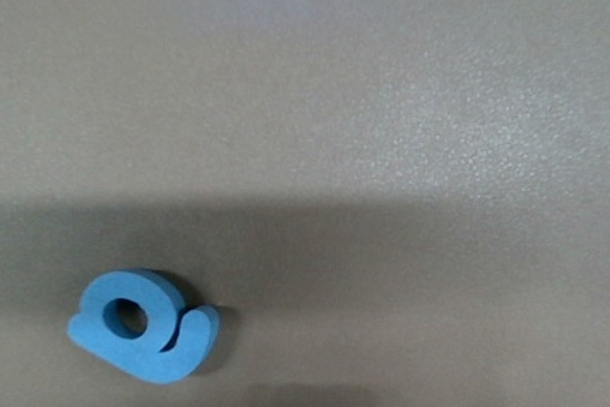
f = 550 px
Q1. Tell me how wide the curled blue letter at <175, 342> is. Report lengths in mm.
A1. Around 33 millimeters.

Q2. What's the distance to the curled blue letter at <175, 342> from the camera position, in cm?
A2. Around 13.6 centimeters.

